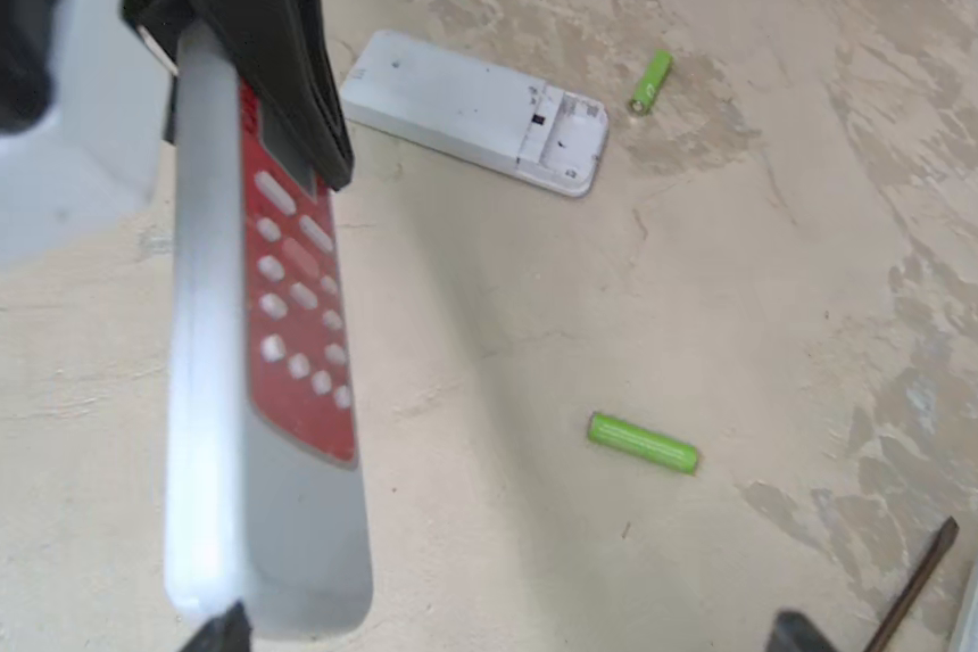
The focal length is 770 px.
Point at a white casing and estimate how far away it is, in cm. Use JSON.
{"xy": [430, 95], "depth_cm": 37.7}
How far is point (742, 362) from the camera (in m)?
0.34
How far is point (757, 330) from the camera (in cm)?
35.0
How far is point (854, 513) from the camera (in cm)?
30.9
